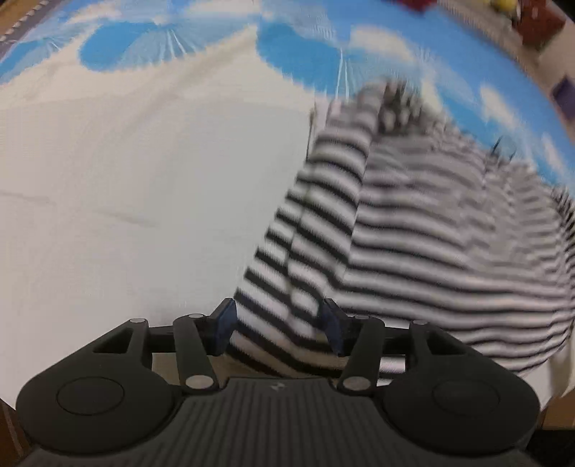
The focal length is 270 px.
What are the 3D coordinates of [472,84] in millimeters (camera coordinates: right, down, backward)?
(411, -339, -391)

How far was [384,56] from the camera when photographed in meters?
0.332

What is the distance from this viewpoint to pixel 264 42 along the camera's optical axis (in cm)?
28.1

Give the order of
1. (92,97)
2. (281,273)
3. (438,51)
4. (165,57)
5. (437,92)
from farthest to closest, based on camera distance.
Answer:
(438,51) → (437,92) → (165,57) → (92,97) → (281,273)

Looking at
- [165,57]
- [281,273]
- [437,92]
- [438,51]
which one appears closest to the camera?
[281,273]

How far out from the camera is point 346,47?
31.7cm

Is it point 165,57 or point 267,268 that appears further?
point 165,57

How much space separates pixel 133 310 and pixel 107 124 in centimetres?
18.1

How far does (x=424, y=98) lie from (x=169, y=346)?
0.419m

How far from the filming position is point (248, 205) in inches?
7.87

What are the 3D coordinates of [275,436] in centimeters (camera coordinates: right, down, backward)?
(-0.1, 3.9, -4.3)

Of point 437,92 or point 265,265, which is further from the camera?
point 437,92

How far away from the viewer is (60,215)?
0.547 feet

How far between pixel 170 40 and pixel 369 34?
13.45 inches

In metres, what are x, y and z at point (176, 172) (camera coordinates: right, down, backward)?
(-0.085, -0.055, -0.199)

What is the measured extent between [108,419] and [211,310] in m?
0.131

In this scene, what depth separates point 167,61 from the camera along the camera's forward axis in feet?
0.796

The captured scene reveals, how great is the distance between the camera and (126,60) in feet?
0.773

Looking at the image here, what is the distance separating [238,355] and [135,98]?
0.855 ft

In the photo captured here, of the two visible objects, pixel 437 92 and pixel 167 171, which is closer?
pixel 167 171

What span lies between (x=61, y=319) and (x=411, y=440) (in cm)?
22.0

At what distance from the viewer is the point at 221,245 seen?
0.186 metres

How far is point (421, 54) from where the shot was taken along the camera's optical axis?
14.86 inches
